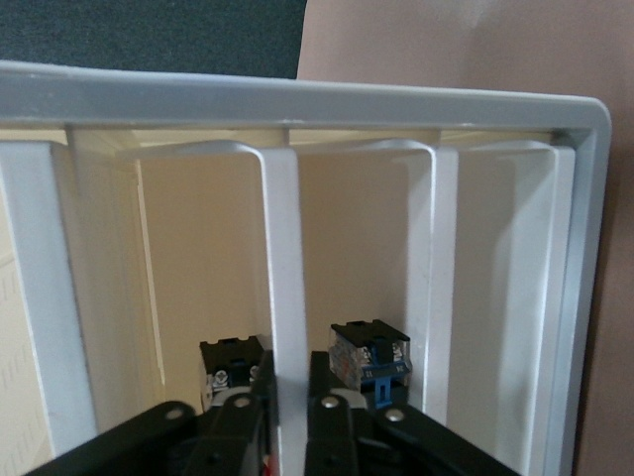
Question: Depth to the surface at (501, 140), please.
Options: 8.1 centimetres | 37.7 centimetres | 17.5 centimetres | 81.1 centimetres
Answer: 17.5 centimetres

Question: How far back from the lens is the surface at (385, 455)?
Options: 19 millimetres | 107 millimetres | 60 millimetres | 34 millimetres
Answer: 107 millimetres

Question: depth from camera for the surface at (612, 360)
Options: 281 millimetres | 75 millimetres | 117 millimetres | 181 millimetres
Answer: 181 millimetres

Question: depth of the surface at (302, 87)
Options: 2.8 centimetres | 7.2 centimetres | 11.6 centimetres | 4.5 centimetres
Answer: 11.6 centimetres

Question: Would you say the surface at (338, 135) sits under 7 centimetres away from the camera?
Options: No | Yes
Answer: No

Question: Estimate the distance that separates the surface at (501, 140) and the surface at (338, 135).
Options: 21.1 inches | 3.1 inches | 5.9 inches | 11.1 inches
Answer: 3.1 inches

